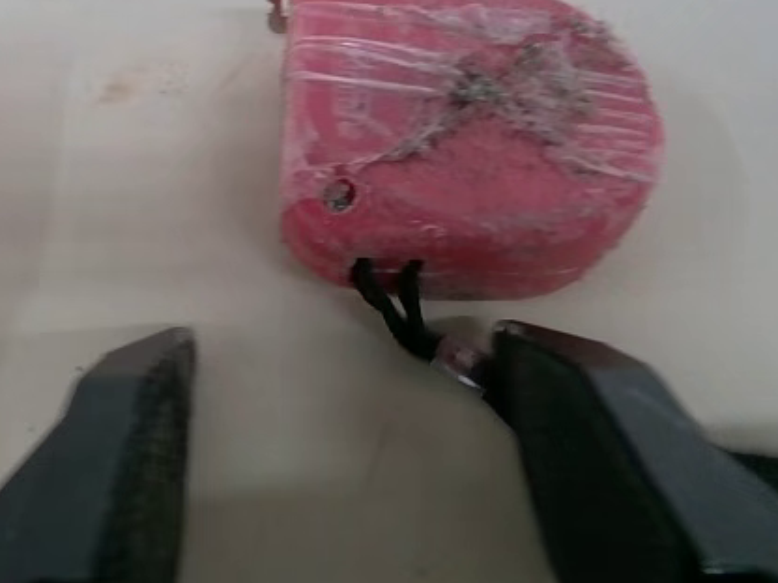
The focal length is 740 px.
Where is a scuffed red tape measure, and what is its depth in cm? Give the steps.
Location: (475, 137)
Endpoints: (285, 127), (660, 151)
Apparent span = sqrt((660 - 285)**2 + (151 - 127)**2) = 376 px
Physical span ~ 5.3 cm
Depth = focal length * physical span / apparent span = 740 * 5.3 / 376 = 10.4 cm
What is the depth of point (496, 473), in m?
0.100
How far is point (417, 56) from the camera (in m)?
0.110
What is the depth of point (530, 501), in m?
0.095
